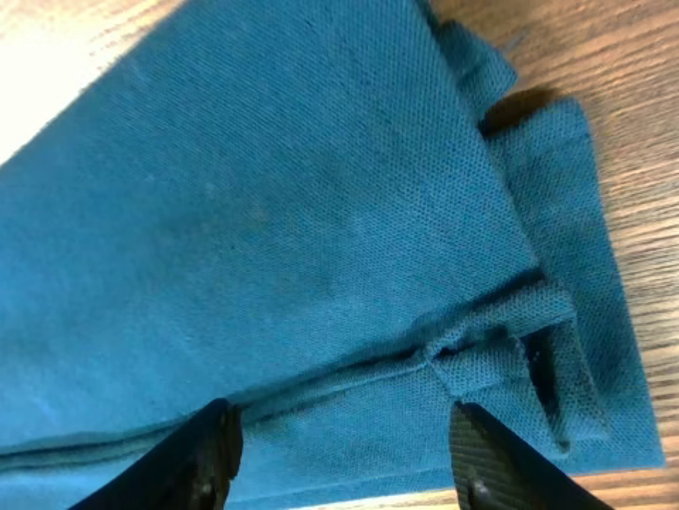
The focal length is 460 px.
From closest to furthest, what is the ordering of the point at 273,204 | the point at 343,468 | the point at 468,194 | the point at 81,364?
the point at 468,194 → the point at 273,204 → the point at 343,468 → the point at 81,364

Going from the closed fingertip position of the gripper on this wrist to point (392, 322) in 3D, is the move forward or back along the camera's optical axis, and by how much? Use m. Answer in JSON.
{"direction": "forward", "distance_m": 0.045}

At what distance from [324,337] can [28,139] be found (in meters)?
0.130

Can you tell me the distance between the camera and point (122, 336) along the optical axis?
0.175 metres

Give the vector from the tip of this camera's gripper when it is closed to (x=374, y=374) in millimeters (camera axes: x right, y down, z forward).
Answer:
(10, 3, 48)

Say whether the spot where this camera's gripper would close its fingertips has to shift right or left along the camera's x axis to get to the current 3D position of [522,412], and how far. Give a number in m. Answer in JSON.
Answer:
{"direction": "right", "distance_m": 0.050}

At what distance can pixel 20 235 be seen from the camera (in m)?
0.175

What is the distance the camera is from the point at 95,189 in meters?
0.157

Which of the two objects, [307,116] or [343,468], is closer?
[307,116]

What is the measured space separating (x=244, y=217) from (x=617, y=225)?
108 mm

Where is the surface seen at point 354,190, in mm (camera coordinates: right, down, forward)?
(4, -18, 128)

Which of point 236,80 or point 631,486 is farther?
point 631,486

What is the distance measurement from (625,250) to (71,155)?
0.177m

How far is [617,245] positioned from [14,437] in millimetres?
263

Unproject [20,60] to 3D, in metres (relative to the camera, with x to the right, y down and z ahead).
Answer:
(-0.109, -0.066, 0.156)

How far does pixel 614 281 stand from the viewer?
124 mm

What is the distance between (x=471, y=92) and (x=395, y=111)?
0.019 metres

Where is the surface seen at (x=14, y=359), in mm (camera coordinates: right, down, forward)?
(-140, 45, 198)

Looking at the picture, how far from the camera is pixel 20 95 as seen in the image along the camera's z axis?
0.161 m

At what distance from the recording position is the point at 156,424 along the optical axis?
0.616 ft

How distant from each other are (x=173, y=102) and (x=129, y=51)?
0.020 m

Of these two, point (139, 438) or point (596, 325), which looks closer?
point (596, 325)

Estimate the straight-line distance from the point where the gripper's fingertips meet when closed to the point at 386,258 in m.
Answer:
0.051

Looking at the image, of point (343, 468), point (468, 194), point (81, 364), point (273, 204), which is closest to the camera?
point (468, 194)

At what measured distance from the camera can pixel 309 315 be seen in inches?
5.73

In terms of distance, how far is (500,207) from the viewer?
0.116 metres

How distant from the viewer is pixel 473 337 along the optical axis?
13.0cm
